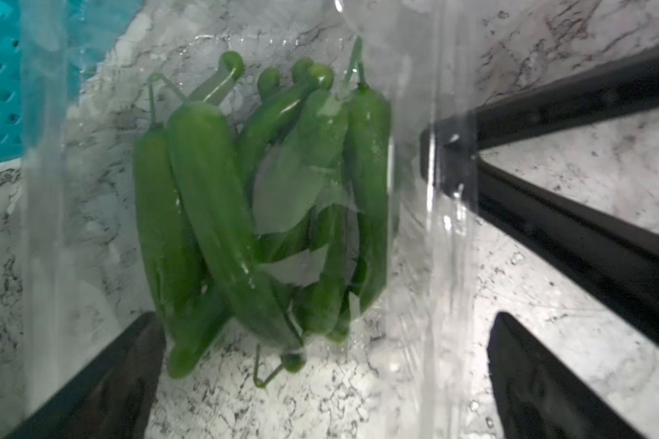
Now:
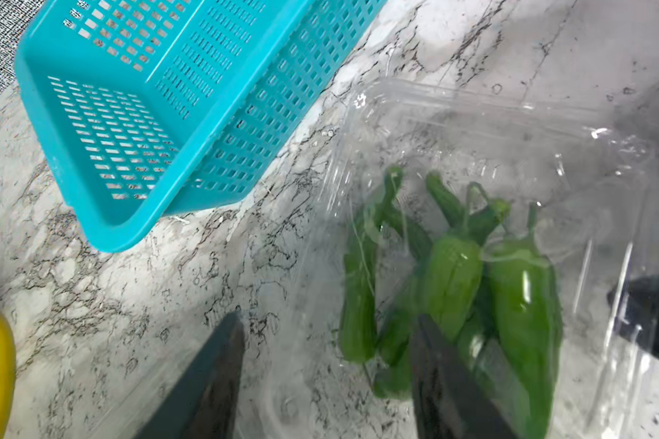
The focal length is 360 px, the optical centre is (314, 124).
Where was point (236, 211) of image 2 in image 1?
[20, 170]
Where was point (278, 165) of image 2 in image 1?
[86, 101]
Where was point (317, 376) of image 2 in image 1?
hidden
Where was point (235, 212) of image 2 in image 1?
[19, 172]
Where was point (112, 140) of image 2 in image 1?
out of view
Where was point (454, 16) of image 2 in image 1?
out of view
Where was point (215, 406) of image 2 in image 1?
on the gripper
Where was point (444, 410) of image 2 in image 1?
on the gripper
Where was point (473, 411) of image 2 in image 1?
on the gripper
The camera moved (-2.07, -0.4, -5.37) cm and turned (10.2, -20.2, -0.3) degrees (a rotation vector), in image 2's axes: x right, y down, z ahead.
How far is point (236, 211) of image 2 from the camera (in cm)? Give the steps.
Same point in image 1: (20, 170)
Lens distortion: small
Without the rotation = (20, 170) rotated by (-10.2, 20.2, 0.3) degrees = (184, 222)
Disparity in x = 184 - 236 = -52 px
Pixels from centre = 184 - 314 = -130 px
Depth = (focal length · move right - pixels from centre · move ahead) / disparity = (360 · (-2.07) - (-130) · (-5.37)) / (-52) = (-745.2 - 698.1) / (-52) = -1443.3 / (-52) = 27.8 cm
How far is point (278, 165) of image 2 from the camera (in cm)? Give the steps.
Same point in image 1: (86, 101)
Lens distortion: small
Without the rotation = (86, 101) rotated by (-10.2, 20.2, 0.3) degrees = (236, 164)
Disparity in x = 236 - 278 = -42 px
Pixels from centre = 236 - 314 = -78 px
Depth = (focal length · move right - pixels from centre · move ahead) / disparity = (360 · (-2.07) - (-78) · (-5.37)) / (-42) = (-745.2 - 418.86) / (-42) = -1164.06 / (-42) = 27.7 cm
